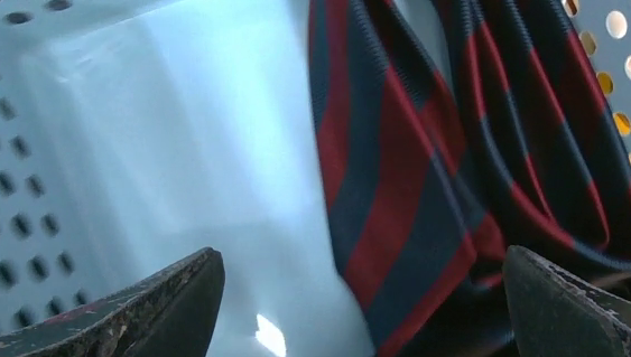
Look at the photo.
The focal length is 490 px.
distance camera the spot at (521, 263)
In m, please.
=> 0.128
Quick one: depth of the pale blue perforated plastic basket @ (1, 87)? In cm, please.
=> 18.5
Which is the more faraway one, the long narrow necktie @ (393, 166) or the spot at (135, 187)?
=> spot at (135, 187)
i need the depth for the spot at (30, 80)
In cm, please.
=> 20.2
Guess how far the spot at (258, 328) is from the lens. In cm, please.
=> 19.9
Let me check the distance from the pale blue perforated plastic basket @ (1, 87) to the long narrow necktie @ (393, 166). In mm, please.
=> 141
